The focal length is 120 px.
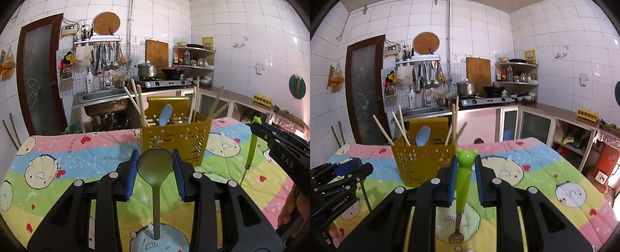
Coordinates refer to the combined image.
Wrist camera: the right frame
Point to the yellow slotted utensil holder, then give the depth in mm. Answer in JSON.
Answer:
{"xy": [422, 165], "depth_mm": 244}

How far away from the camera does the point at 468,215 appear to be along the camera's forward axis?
0.194 metres

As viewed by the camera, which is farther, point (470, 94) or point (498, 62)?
point (498, 62)

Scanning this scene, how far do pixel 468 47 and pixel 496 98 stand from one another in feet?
3.077

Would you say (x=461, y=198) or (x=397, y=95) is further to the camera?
(x=397, y=95)

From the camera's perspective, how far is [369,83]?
44.24 inches

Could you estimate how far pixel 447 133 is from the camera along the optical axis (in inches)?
11.83

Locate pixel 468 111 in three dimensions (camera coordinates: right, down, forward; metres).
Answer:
(0.034, -0.154, 1.181)

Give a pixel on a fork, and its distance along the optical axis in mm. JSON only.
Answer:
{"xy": [463, 182], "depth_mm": 110}

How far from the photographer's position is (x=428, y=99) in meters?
1.491

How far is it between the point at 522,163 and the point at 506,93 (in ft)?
5.356

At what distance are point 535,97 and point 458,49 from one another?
1431 mm

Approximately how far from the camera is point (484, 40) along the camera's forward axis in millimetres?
1582

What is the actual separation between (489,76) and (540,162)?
174.4 cm

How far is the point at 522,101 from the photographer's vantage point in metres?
1.711

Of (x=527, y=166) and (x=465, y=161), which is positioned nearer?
(x=465, y=161)

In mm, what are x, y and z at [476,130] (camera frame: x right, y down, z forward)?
(134, 45, 1390)

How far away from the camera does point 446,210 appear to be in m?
0.205

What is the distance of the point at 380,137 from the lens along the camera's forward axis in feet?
4.592
